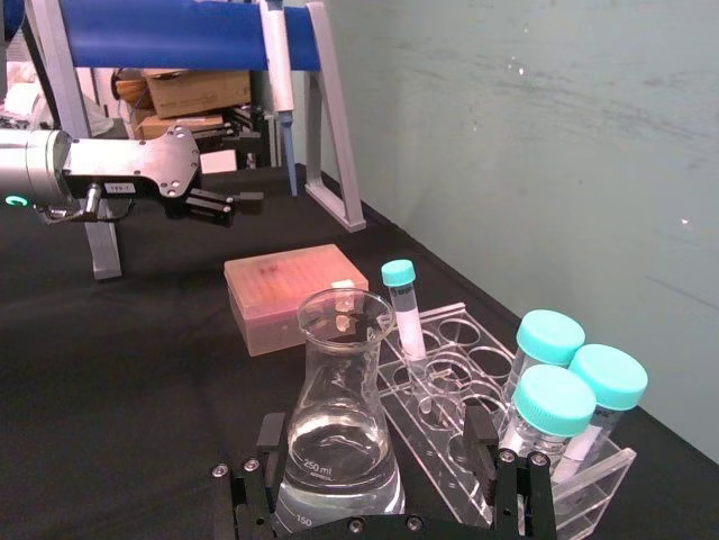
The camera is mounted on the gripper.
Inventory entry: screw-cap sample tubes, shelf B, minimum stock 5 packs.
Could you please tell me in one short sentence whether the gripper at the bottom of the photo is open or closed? The gripper is open.
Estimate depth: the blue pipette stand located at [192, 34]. Depth: 459 millimeters.
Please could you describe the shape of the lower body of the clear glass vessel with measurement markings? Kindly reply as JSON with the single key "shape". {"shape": "conical"}
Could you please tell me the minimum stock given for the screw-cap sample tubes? 5 packs
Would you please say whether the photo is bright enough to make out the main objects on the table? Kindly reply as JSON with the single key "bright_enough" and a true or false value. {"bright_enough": true}
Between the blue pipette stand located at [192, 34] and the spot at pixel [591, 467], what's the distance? Estimated: 512 millimeters.
